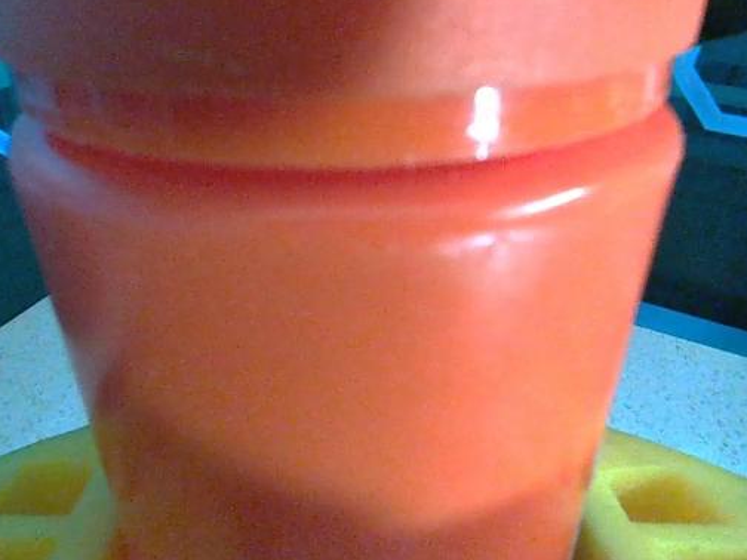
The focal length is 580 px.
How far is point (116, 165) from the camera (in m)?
0.04
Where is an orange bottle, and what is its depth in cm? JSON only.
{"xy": [346, 148], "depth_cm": 4.0}
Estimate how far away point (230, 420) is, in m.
0.05
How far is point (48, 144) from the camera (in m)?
0.05
